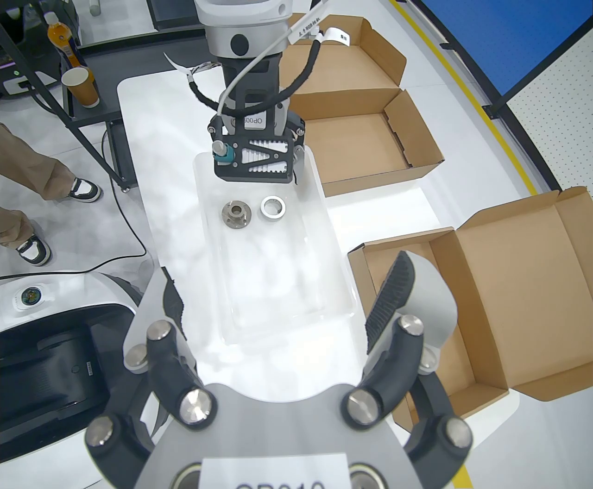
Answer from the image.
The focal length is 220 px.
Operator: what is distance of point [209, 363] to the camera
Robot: 35.8cm
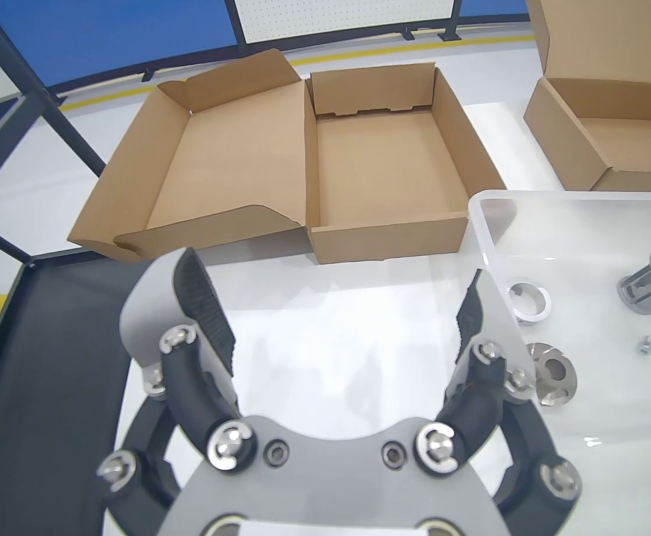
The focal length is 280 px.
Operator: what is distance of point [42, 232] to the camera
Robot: 96.0cm
